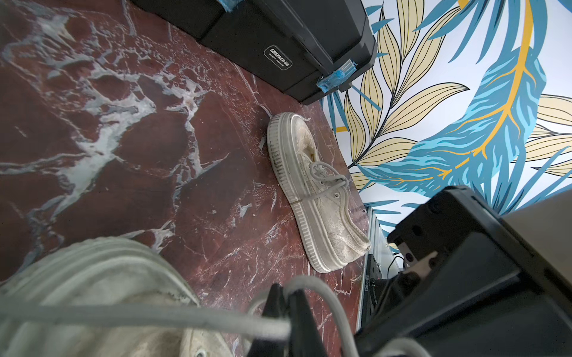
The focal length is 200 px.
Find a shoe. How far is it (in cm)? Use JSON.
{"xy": [314, 187], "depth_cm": 29.7}
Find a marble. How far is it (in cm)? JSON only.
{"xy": [134, 154], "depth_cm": 16.3}
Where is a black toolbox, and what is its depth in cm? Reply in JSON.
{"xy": [290, 40], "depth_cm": 28.2}
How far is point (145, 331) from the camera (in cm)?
10.6
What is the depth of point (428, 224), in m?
0.13
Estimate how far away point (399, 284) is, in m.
0.12
